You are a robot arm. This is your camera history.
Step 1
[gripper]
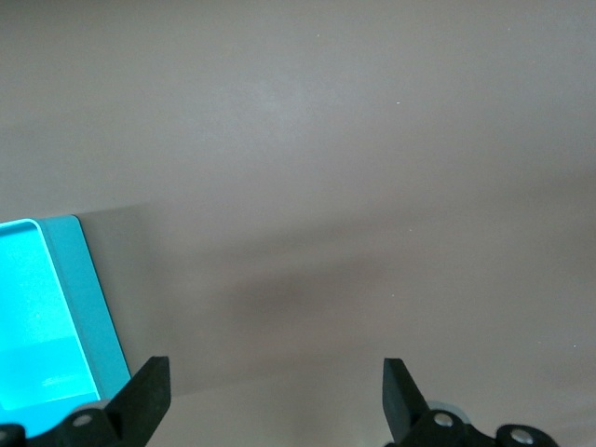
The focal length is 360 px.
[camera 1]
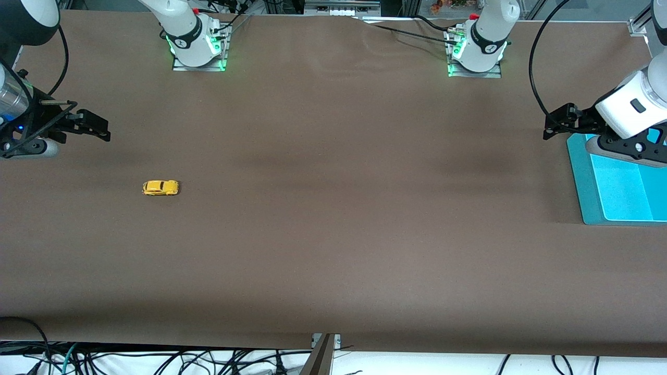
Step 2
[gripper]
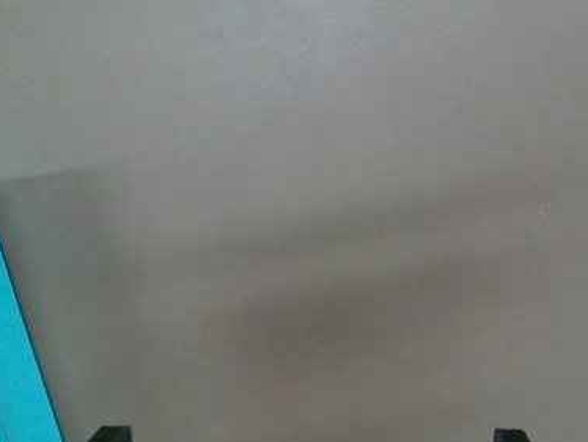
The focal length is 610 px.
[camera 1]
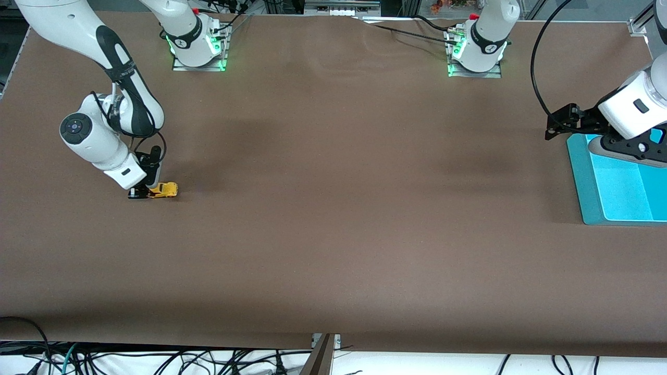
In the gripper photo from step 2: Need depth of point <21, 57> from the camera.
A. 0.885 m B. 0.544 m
B. 0.544 m
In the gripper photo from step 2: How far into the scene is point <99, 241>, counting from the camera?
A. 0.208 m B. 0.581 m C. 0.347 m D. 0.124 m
B. 0.581 m
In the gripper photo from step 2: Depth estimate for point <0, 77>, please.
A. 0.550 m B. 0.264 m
A. 0.550 m
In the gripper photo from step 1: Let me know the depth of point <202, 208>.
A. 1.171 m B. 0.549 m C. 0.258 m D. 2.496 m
B. 0.549 m
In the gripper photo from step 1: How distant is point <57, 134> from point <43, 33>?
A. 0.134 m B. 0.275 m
A. 0.134 m
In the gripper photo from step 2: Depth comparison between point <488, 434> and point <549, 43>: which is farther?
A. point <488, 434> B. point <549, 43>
A. point <488, 434>
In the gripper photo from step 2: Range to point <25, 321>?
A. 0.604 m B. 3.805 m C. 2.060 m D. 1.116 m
A. 0.604 m
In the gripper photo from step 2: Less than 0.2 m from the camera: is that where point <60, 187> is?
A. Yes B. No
B. No
